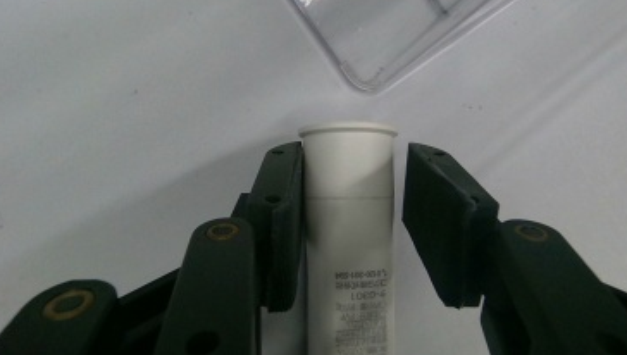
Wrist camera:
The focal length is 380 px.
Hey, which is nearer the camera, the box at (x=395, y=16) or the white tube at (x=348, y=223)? white tube
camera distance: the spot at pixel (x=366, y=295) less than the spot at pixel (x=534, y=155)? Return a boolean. true
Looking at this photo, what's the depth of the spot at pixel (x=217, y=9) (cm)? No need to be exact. 11
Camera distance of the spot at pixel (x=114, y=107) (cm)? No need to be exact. 10
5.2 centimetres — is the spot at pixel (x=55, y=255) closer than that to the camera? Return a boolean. false
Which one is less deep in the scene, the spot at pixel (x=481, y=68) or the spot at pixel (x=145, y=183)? spot at pixel (x=145, y=183)
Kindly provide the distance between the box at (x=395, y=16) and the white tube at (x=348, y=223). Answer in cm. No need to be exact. 7
